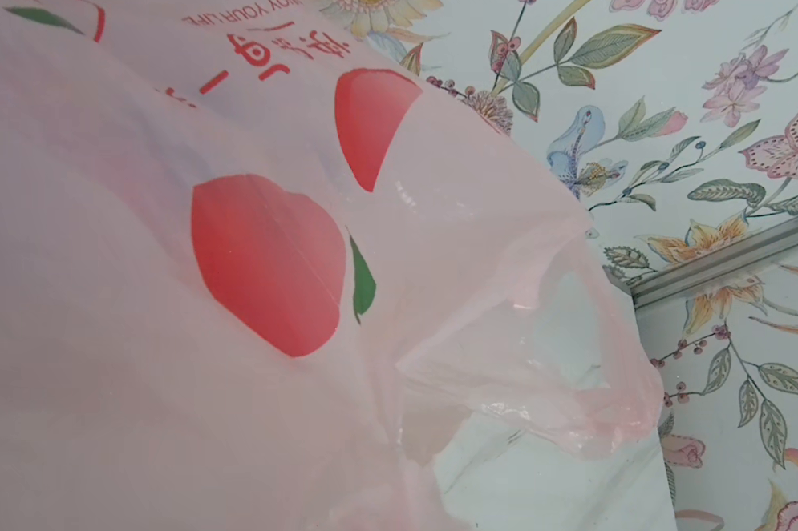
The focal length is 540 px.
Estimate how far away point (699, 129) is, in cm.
63.7
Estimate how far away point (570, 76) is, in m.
0.564
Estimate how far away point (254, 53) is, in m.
0.203
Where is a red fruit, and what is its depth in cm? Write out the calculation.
Pixel: (374, 94)
Edges: (334, 108), (393, 137)
Apparent size = √((393 − 334)² + (137 − 108)²) = 66 px
Real size ≈ 2.5 cm
Depth = focal length × real size / apparent size = 540 × 2.5 / 66 = 20.5 cm
